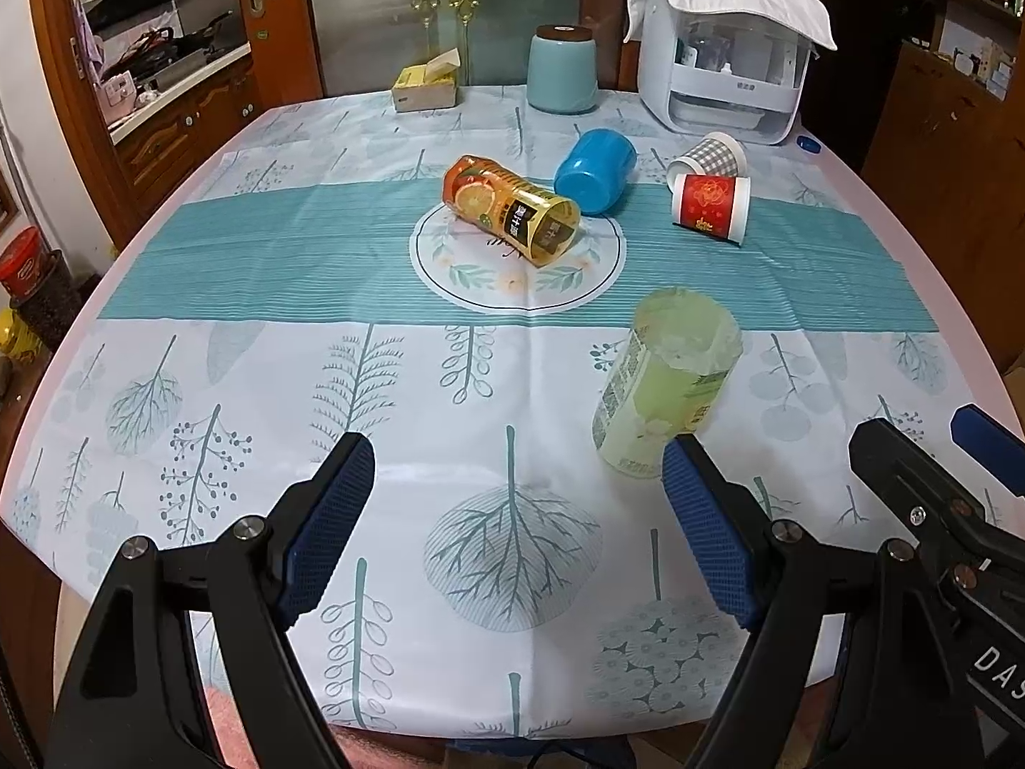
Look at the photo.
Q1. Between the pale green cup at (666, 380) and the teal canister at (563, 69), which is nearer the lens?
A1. The pale green cup.

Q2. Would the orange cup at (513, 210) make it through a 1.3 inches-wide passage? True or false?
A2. False.

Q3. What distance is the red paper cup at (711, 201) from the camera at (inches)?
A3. 14.9 inches.

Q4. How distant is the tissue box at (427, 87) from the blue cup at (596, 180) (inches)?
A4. 15.3 inches.

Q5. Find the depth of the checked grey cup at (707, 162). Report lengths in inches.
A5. 16.7 inches.

